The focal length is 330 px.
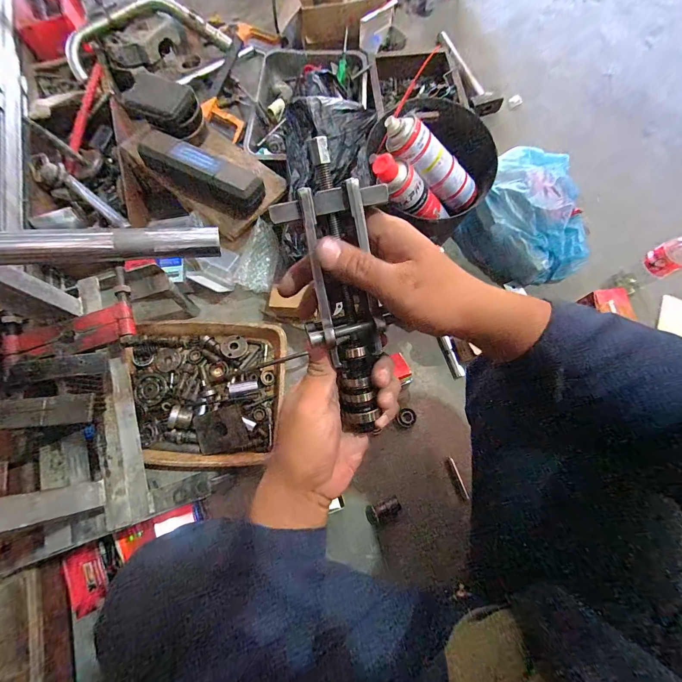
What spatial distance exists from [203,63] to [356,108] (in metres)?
0.59

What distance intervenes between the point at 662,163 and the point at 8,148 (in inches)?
63.99

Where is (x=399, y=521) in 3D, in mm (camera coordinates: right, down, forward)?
(108, 331, 614)

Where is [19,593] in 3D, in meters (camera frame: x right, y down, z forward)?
(-0.481, 0.377, 0.500)

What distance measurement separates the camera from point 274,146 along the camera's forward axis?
0.86m

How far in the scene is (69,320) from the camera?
0.54m

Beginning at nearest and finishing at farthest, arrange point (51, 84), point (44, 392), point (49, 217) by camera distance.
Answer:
1. point (44, 392)
2. point (49, 217)
3. point (51, 84)

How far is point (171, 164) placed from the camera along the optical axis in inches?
27.18

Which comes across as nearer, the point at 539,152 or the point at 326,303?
the point at 326,303

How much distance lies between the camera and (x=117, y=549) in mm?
590

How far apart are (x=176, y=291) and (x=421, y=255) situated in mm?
572

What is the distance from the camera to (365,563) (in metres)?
0.58

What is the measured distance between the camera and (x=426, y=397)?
0.70 meters

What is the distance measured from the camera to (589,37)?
3.295ft

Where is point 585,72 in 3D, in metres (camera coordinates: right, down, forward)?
(0.755, -0.829, 1.034)

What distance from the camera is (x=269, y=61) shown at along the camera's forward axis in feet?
3.06

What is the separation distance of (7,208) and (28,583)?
705 mm

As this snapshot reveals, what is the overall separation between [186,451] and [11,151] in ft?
2.54

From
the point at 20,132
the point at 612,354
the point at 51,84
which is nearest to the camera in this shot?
the point at 612,354

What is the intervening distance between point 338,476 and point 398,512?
422 mm

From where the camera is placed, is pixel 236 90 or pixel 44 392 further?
pixel 236 90

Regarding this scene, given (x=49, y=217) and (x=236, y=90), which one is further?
(x=236, y=90)

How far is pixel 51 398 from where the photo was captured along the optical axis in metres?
0.45
